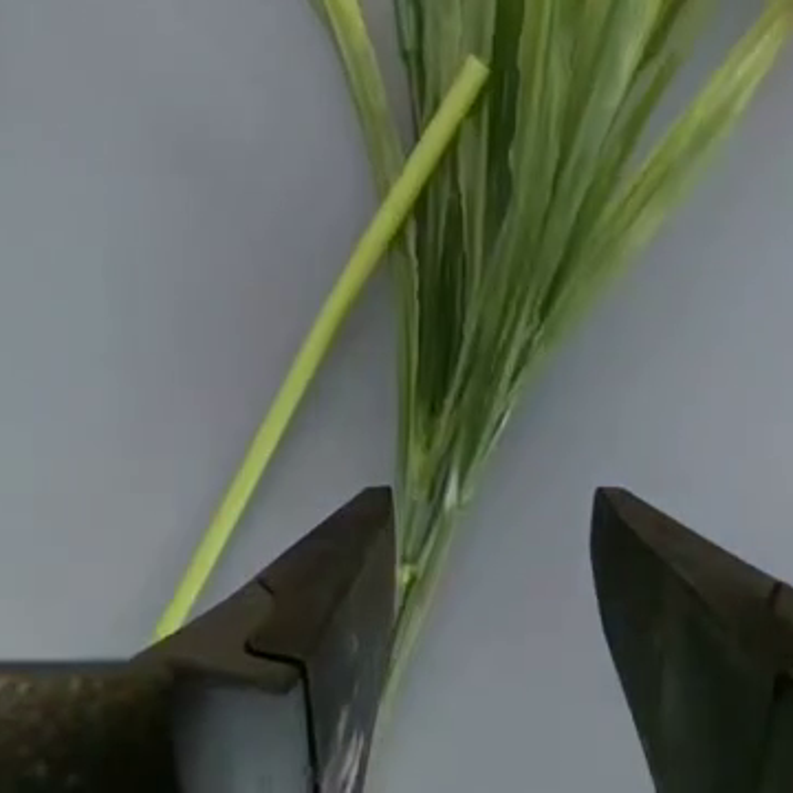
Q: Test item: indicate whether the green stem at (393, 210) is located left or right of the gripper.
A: left
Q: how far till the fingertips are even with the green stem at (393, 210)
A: 3.0 cm
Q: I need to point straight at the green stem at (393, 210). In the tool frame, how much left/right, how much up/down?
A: left: 1.7 cm; up: 4.3 cm
